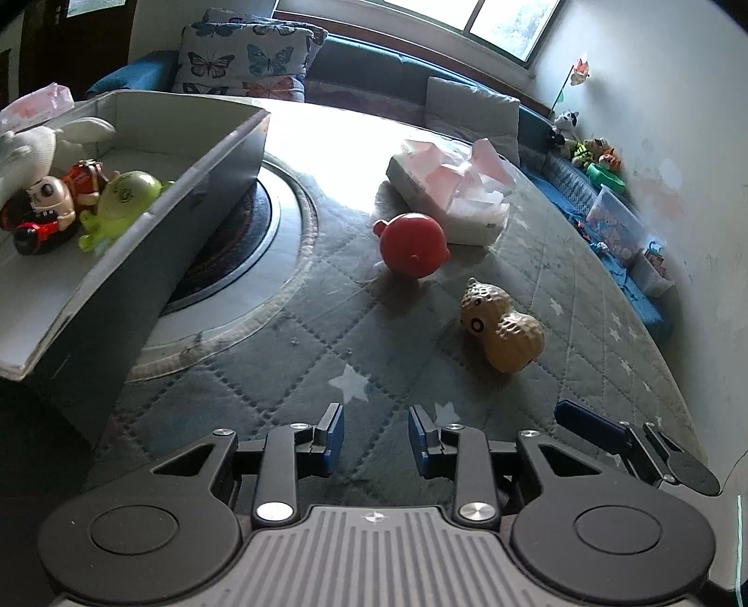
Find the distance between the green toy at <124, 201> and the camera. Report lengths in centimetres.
It's roughly 15.4 cm from the lens.
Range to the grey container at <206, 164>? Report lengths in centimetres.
Depth: 16.4 cm.
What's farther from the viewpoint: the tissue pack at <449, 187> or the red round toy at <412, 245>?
Farther: the tissue pack
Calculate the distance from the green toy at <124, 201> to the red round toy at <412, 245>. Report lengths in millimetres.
About 190 mm.
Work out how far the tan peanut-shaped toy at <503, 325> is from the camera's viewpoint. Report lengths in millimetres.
Approximately 216 mm.
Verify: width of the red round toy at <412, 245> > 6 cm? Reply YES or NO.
NO
